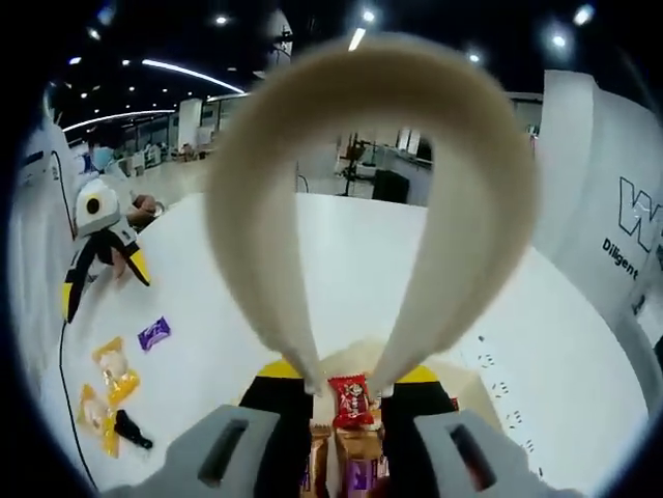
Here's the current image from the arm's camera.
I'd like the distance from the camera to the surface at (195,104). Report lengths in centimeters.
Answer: 357.0 centimeters
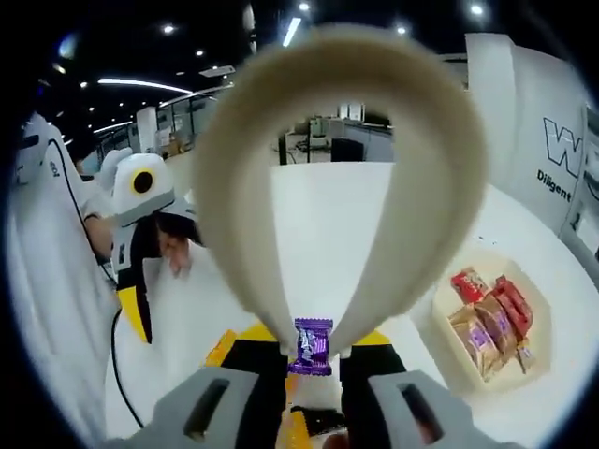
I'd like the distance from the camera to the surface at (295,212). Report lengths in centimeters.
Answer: 34.0 centimeters
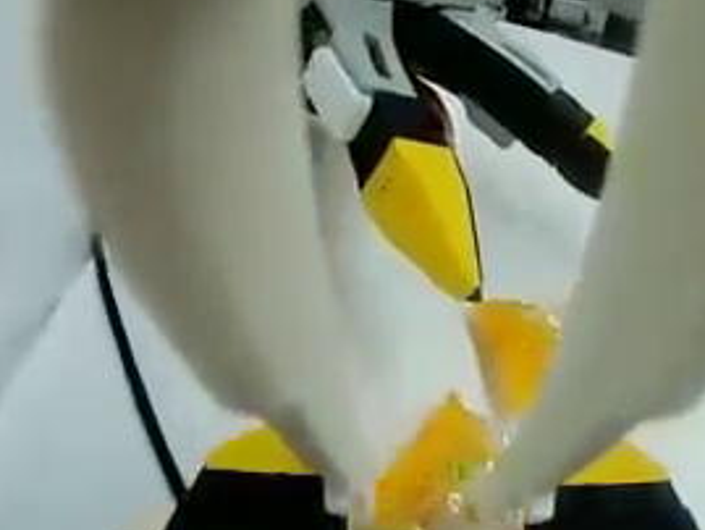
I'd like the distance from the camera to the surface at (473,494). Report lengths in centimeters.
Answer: 13.0 centimeters
